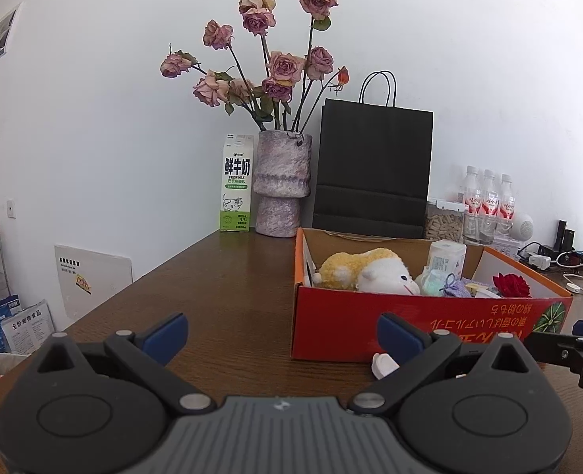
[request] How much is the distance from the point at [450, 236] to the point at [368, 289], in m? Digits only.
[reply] 0.465
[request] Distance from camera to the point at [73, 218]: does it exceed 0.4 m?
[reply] Yes
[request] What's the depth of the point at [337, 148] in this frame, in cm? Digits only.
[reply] 62.2
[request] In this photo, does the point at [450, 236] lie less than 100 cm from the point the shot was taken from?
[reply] Yes
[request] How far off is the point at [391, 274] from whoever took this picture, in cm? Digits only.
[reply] 28.0
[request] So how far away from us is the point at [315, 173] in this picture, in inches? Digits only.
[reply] 27.6
